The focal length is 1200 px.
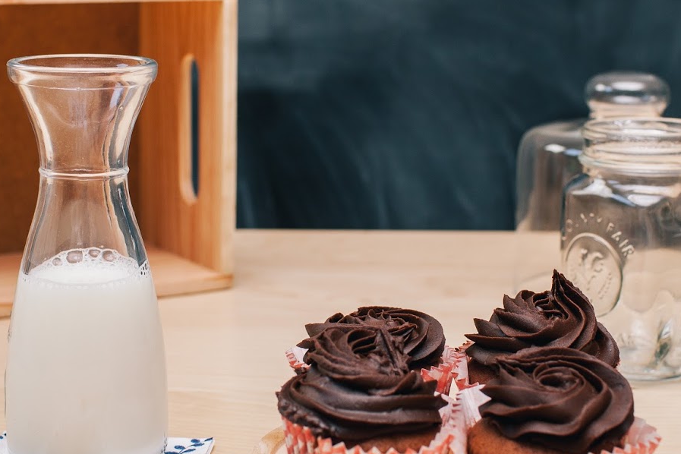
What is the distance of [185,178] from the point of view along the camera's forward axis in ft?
4.56

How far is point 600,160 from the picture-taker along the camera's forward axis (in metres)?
1.02

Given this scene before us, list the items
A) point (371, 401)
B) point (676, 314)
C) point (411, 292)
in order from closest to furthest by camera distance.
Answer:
point (371, 401), point (676, 314), point (411, 292)

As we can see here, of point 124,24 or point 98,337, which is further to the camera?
point 124,24

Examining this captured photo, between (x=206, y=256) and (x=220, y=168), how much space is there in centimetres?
11

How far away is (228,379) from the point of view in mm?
993

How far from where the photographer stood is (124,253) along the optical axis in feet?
2.49

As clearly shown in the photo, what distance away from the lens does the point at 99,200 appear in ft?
2.44

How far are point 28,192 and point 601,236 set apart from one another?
0.75 meters

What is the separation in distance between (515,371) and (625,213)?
1.20 ft

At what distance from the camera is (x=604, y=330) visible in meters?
0.78

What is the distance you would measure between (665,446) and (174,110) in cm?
74

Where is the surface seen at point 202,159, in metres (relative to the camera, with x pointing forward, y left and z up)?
(1.32, 0.15, 0.08)

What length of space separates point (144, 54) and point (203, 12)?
0.67 feet

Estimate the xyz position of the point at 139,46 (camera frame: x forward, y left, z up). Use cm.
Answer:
(151, 25, 23)

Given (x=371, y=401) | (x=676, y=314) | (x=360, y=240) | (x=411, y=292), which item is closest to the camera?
(x=371, y=401)

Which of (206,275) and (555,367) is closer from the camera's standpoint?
(555,367)

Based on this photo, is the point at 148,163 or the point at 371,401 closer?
the point at 371,401

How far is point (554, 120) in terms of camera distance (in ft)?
5.78

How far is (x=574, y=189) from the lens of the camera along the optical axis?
3.49 feet

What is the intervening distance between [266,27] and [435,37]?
241mm

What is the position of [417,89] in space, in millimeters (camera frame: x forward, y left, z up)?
(1747, -111, 198)

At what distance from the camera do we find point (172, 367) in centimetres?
102
